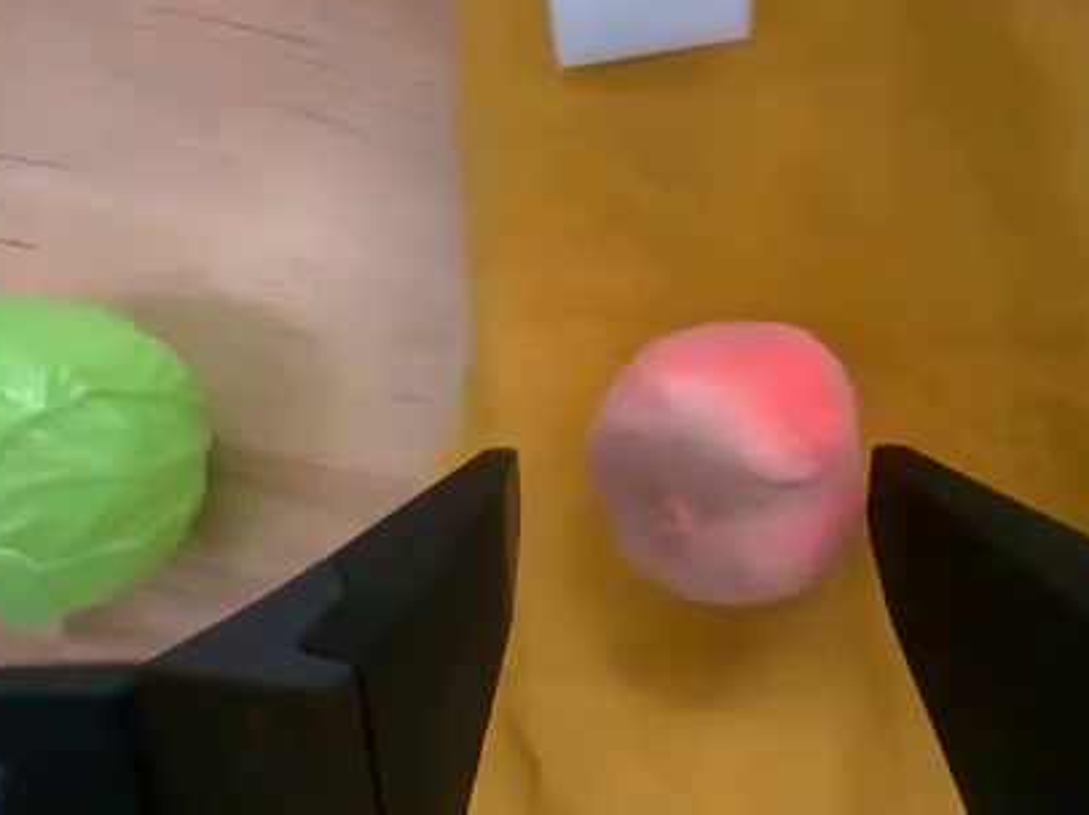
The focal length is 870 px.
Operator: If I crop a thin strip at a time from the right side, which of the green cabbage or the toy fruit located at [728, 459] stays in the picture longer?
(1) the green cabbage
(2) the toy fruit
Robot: (1) the green cabbage
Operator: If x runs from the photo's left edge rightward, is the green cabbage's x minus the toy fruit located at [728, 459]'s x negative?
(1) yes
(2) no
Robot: (1) yes
